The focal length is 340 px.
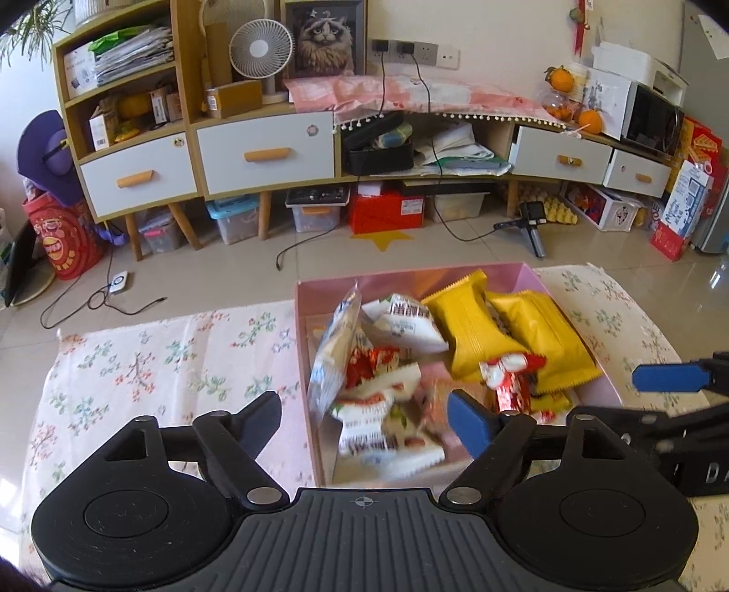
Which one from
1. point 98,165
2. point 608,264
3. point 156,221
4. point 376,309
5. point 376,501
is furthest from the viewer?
point 608,264

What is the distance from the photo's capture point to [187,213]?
0.93 m

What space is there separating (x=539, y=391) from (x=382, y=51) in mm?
1096

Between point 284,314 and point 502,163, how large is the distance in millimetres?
904

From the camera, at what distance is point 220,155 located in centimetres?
76.7

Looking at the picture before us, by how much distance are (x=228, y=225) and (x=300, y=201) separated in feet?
0.78

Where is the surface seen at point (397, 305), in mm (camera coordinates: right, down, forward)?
(26, -8, 285)

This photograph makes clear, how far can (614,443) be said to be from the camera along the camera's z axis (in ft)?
0.23

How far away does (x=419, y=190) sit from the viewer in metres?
0.97

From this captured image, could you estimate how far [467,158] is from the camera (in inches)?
35.77

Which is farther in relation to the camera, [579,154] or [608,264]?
[608,264]

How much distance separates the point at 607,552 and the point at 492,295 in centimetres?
28.5

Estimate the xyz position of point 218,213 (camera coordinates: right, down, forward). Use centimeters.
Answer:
(-44.1, -30.4, 91.7)

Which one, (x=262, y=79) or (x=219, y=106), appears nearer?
(x=219, y=106)

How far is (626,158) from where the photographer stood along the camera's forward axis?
921mm

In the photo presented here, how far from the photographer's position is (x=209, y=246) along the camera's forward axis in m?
1.00

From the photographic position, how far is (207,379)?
286mm
